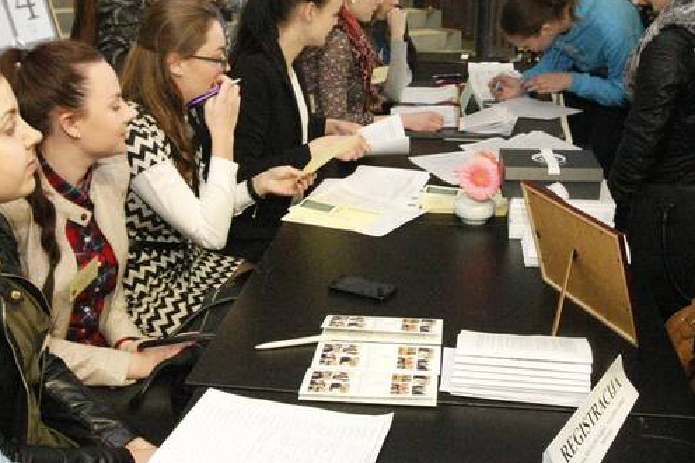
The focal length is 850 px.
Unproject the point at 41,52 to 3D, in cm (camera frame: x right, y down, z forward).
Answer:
(-72, -43, 204)

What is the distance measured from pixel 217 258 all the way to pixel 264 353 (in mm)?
1093

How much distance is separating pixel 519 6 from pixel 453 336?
250 cm

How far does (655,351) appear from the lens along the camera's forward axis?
150cm

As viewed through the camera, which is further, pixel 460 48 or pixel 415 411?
pixel 460 48

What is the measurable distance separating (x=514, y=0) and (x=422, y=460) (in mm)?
2963

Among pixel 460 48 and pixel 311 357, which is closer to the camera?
pixel 311 357

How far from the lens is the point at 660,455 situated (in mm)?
1195

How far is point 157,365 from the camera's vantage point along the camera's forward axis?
186 cm

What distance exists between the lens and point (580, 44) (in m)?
3.35

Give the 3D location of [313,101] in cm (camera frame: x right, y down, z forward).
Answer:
(-13, -52, 338)

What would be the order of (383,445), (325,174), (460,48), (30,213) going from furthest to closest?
(460,48)
(325,174)
(30,213)
(383,445)

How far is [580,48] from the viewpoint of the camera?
11.0 ft

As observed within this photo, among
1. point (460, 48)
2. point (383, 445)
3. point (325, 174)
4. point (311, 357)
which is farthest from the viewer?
point (460, 48)

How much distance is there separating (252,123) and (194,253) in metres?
0.58

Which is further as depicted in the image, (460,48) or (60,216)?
(460,48)

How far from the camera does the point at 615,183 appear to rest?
7.84 feet

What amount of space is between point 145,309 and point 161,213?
267 mm

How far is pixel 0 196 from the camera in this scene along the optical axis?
1577 millimetres

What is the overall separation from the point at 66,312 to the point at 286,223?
559mm

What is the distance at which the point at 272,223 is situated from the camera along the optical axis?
9.27ft

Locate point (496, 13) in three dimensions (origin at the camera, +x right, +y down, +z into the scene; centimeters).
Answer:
(120, -175, 674)

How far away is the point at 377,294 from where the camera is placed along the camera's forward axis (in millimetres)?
1682
